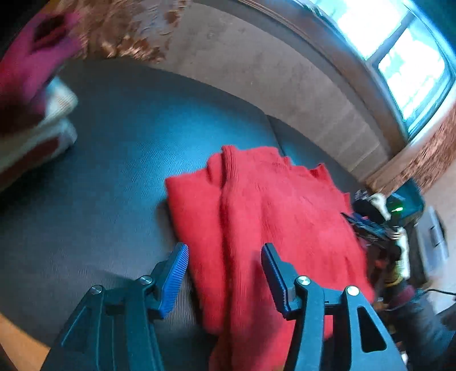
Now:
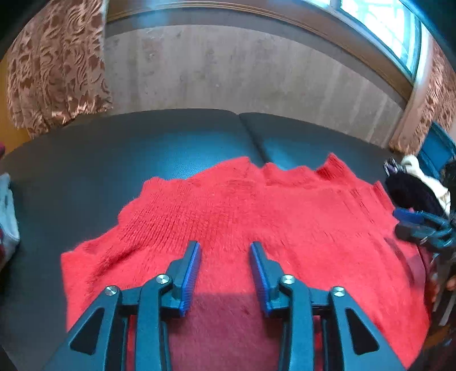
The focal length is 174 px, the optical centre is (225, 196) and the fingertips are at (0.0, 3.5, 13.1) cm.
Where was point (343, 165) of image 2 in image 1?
[327, 173]
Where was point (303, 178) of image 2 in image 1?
[304, 173]
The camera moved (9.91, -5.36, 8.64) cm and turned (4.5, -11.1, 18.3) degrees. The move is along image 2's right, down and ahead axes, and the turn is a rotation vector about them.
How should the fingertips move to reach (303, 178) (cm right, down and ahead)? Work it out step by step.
Match in image 1: (304, 173)
Lens distortion: too large to triangulate
Estimated depth ≈ 20.8 cm
Right of the camera ≈ 10.1 cm
Down from the camera ≈ -2.3 cm
From the fingertips = (right, down, depth) - fingertips = (10.1, -2.3, 20.8) - (0.0, 3.5, 13.1) = (10.1, -5.8, 7.7) cm
Between the fingers? no
